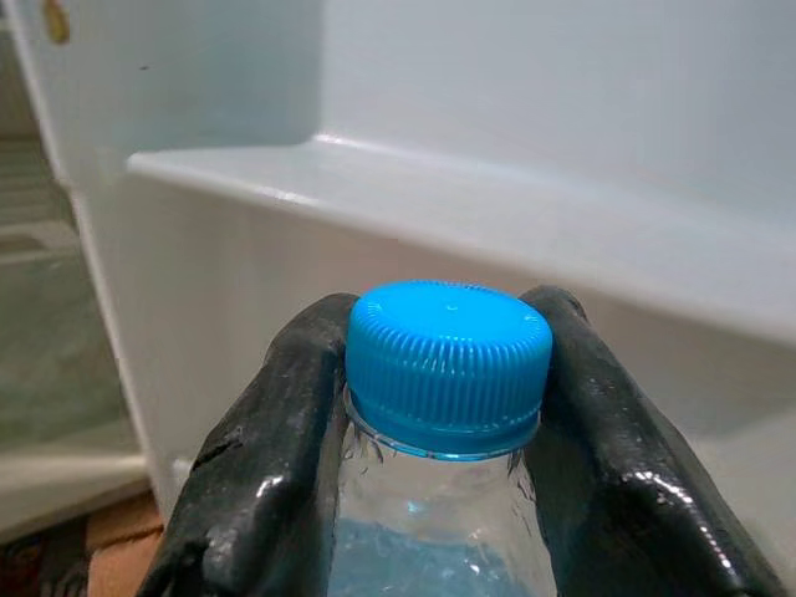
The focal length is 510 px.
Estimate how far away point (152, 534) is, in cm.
54.8
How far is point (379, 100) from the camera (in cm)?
24.8
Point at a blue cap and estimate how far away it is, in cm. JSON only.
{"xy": [449, 360], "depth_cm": 6.5}
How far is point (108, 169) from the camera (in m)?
0.25
